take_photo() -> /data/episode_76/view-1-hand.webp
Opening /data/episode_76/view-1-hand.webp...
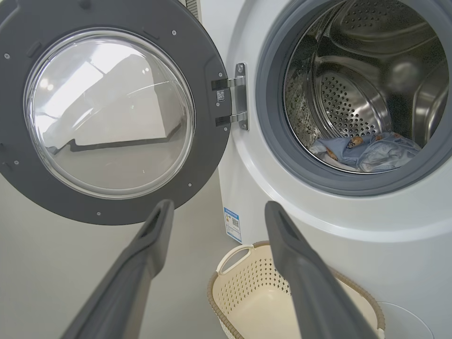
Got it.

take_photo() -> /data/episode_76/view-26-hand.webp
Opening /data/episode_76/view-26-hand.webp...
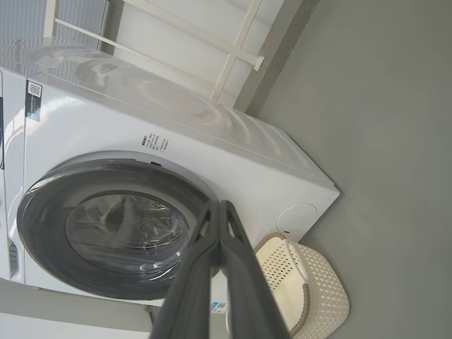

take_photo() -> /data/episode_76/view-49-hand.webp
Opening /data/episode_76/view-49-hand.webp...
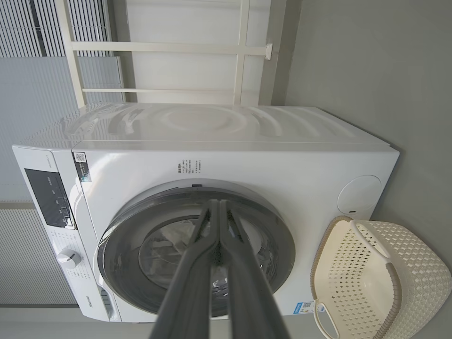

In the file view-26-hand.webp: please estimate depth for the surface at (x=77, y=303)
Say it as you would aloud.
one hundred fifty-four centimetres
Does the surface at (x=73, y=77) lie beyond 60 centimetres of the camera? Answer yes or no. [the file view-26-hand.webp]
no
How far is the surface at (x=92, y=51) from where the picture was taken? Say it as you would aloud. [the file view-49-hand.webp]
ninety-seven centimetres
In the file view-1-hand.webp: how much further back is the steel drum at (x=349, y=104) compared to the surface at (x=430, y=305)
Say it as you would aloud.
thirty centimetres
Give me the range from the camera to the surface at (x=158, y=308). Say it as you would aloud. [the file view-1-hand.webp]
fifty-four centimetres
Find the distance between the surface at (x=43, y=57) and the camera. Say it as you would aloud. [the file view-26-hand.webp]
forty-two centimetres
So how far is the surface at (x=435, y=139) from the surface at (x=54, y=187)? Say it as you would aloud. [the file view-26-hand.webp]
sixty-eight centimetres
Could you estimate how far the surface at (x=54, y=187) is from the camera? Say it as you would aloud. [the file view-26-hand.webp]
thirty-nine centimetres
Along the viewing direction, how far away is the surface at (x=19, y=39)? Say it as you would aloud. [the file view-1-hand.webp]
thirty-one centimetres
